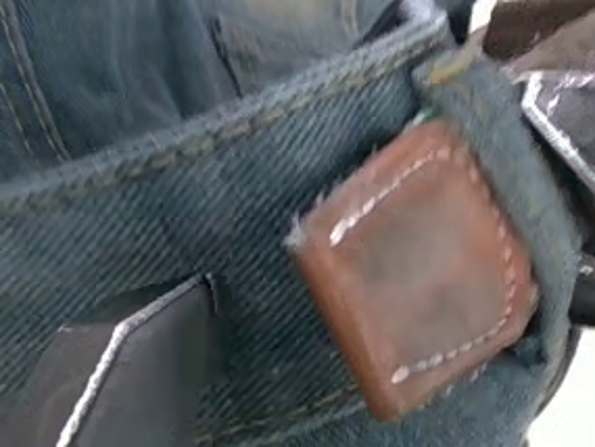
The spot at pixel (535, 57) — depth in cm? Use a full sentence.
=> The camera depth at the spot at pixel (535, 57) is 13.3 cm.
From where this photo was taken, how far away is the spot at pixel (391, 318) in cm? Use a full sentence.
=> Seen from the camera, the spot at pixel (391, 318) lies at a depth of 10.4 cm.
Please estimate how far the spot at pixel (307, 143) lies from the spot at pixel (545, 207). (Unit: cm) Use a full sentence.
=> The 3D distance between the spot at pixel (307, 143) and the spot at pixel (545, 207) comes to 3.4 cm.
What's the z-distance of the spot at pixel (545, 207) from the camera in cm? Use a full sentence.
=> Along the camera's viewing axis, the spot at pixel (545, 207) is 11.2 cm out.
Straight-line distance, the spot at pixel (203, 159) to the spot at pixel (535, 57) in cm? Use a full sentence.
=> Going straight from the spot at pixel (203, 159) to the spot at pixel (535, 57) covers 6.2 cm.
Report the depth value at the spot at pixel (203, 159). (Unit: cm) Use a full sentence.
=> In camera coordinates, the spot at pixel (203, 159) has a depth of 10.2 cm.
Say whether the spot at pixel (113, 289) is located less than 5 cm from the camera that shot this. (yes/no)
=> no
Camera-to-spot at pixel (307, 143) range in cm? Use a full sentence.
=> The photo places the spot at pixel (307, 143) at a depth of 10.8 cm.
